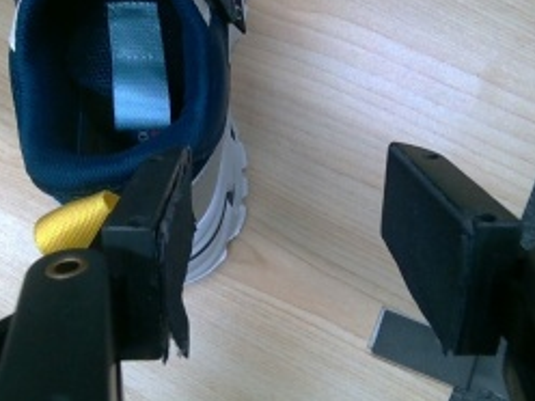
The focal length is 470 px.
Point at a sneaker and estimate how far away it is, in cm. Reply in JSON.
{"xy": [128, 24], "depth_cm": 18.4}
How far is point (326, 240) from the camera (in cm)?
22.3
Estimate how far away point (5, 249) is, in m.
0.22
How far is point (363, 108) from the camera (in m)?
0.23
